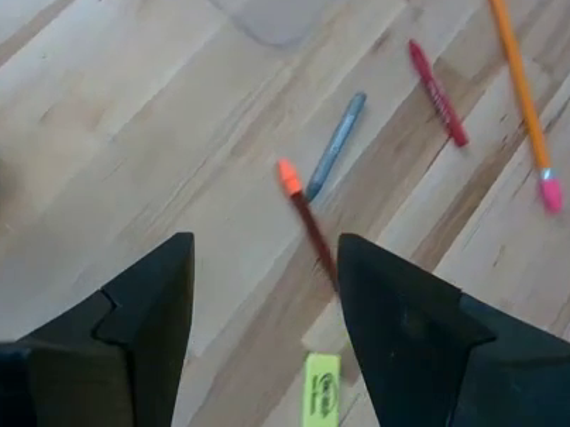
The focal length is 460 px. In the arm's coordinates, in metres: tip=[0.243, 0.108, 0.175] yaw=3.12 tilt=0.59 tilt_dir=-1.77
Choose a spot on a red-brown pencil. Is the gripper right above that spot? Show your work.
Red-brown pencil: pixel (309, 214)
Spot straight below the gripper: (214, 273)
Gap right in the picture ≈ 0.063 m
Gap up in the picture ≈ 0.038 m
Picture right, in the arm's axes = (cos(yaw), sin(yaw)) = (cos(3.12), sin(3.12)) = (-1.000, 0.022)
Picture up, in the arm's axes = (-sin(yaw), cos(yaw)) = (-0.022, -1.000)
Move = gap right * picture right + gap up * picture up = 0.063 * (-1.000, 0.022) + 0.038 * (-0.022, -1.000) = (-0.064, -0.037) m
New position = tip + move = (0.243, 0.108) + (-0.064, -0.037) = (0.179, 0.071) m
Length of the move = sqrt((-0.064)^2 + (-0.037)^2) = 0.074 m
Lined up (within 0.02 m)? 0.074 >= 0.02, so no
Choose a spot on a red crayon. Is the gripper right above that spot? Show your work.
Red crayon: pixel (438, 92)
Spot straight below the gripper: (214, 273)
Gap right in the picture ≈ 0.162 m
Gap up in the picture ≈ 0.131 m
Picture right, in the arm's axes = (cos(yaw), sin(yaw)) = (cos(3.12), sin(3.12)) = (-1.000, 0.022)
Picture up, in the arm's axes = (-sin(yaw), cos(yaw)) = (-0.022, -1.000)
Move = gap right * picture right + gap up * picture up = 0.162 * (-1.000, 0.022) + 0.131 * (-0.022, -1.000) = (-0.165, -0.127) m
New position = tip + move = (0.243, 0.108) + (-0.165, -0.127) = (0.078, -0.019) m
Length of the move = sqrt((-0.165)^2 + (-0.127)^2) = 0.208 m
Lined up (within 0.02 m)? 0.208 >= 0.02, so no
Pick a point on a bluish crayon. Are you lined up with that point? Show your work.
Bluish crayon: pixel (336, 143)
Spot straight below the gripper: (214, 273)
Gap right in the picture ≈ 0.083 m
Gap up in the picture ≈ 0.089 m
Picture right, in the arm's axes = (cos(yaw), sin(yaw)) = (cos(3.12), sin(3.12)) = (-1.000, 0.022)
Picture up, in the arm's axes = (-sin(yaw), cos(yaw)) = (-0.022, -1.000)
Move = gap right * picture right + gap up * picture up = 0.083 * (-1.000, 0.022) + 0.089 * (-0.022, -1.000) = (-0.085, -0.087) m
New position = tip + move = (0.243, 0.108) + (-0.085, -0.087) = (0.158, 0.021) m
Length of the move = sqrt((-0.085)^2 + (-0.087)^2) = 0.122 m
Lined up (within 0.02 m)? 0.122 >= 0.02, so no
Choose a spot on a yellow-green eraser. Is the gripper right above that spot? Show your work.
Yellow-green eraser: pixel (320, 386)
Spot straight below the gripper: (214, 273)
Gap right in the picture ≈ 0.068 m
Gap up in the picture ≈ -0.070 m
Picture right, in the arm's axes = (cos(yaw), sin(yaw)) = (cos(3.12), sin(3.12)) = (-1.000, 0.022)
Picture up, in the arm's axes = (-sin(yaw), cos(yaw)) = (-0.022, -1.000)
Move = gap right * picture right + gap up * picture up = 0.068 * (-1.000, 0.022) + (-0.070) * (-0.022, -1.000) = (-0.066, 0.071) m
New position = tip + move = (0.243, 0.108) + (-0.066, 0.071) = (0.177, 0.179) m
Length of the move = sqrt((-0.066)^2 + 0.071^2) = 0.097 m
Lined up (within 0.02 m)? 0.097 >= 0.02, so no
